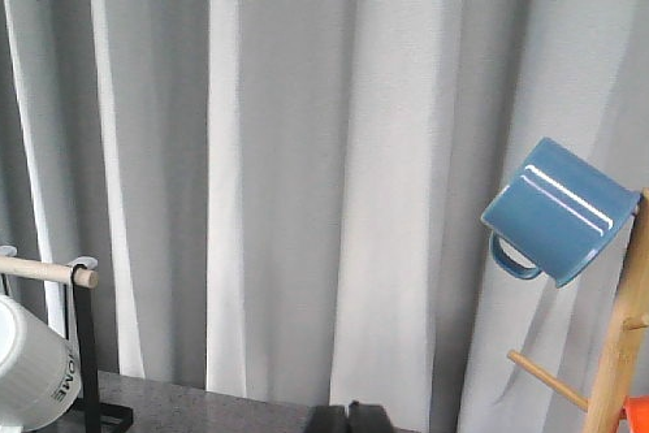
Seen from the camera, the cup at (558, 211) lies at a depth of 37.2 centimetres.
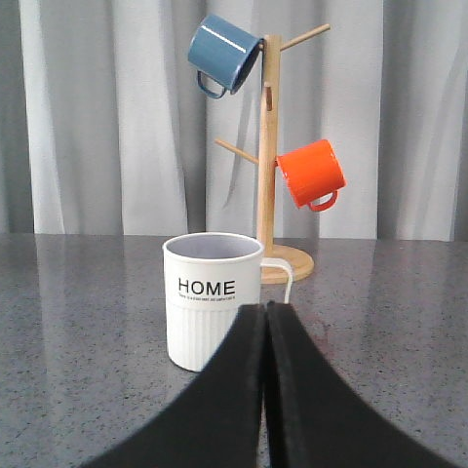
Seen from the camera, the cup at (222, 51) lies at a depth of 54.8 centimetres.
